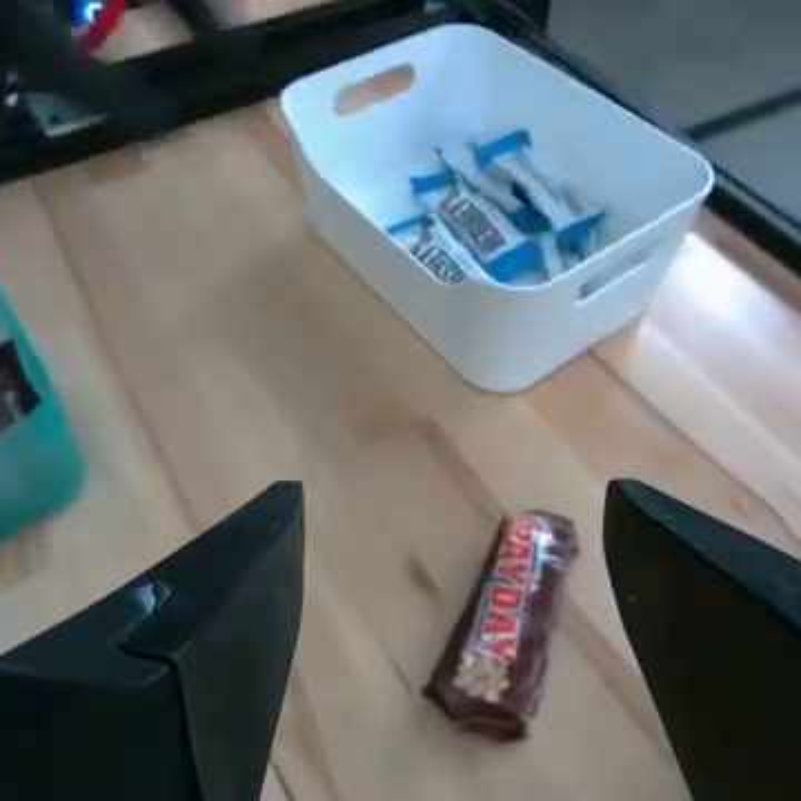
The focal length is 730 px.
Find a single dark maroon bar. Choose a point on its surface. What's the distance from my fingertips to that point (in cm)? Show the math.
Where the fingertips would meet: pixel (476, 520), depth ≈ 10.9 cm
Single dark maroon bar: pixel (510, 619), depth ≈ 26.3 cm
Ahead = object depth - fingertip depth = 26.3 - 10.9 = 15.4 cm
Right of the fingertips ≈ 2.7 cm
Down from the fingertips ≈ 6.2 cm
Distance = √(ahead² + right² + down²) = √(15.4² + 2.7² + 6.2²) = 16.8 cm
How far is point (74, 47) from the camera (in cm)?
16.6
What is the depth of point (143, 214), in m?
0.444
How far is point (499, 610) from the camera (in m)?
0.266
